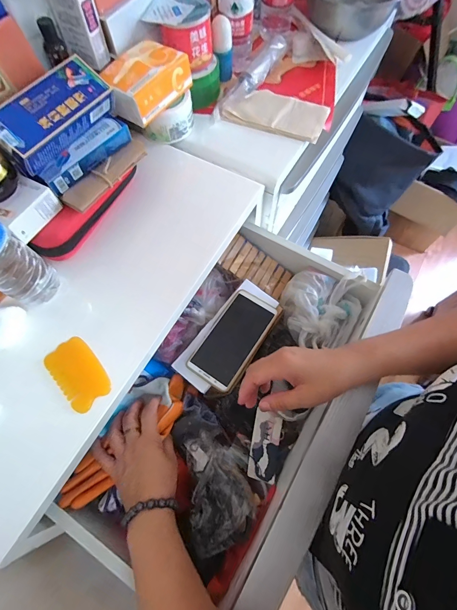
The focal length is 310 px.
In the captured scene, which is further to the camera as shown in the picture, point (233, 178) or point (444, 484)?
point (233, 178)

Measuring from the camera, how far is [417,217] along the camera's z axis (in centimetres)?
130.1

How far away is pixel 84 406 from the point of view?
14.60 inches

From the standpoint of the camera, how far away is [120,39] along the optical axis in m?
0.49

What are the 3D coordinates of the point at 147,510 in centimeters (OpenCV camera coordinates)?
(-9.5, 24.1, 36.0)

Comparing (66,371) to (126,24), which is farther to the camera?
(126,24)

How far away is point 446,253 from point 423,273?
0.20m

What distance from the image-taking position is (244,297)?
19.82 inches

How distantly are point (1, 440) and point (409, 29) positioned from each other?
175.1cm

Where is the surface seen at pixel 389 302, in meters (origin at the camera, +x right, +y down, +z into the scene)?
(0.249, -0.004, 0.474)

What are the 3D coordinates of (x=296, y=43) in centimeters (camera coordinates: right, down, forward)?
(13.4, -51.9, 61.0)

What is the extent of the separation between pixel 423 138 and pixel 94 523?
1.35m

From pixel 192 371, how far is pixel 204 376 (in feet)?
0.06

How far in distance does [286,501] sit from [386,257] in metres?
1.00

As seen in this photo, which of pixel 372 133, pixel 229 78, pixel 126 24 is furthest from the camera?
pixel 372 133

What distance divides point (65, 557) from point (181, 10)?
0.81 metres

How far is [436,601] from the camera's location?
176 mm

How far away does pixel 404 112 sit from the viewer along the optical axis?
38.39 inches

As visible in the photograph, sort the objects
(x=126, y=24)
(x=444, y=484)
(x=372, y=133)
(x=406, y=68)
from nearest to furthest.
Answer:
1. (x=444, y=484)
2. (x=126, y=24)
3. (x=372, y=133)
4. (x=406, y=68)

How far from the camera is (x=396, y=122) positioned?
3.582 ft

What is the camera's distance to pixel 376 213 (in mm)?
1178

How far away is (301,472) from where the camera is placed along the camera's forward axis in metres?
0.40

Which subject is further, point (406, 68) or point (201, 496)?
point (406, 68)
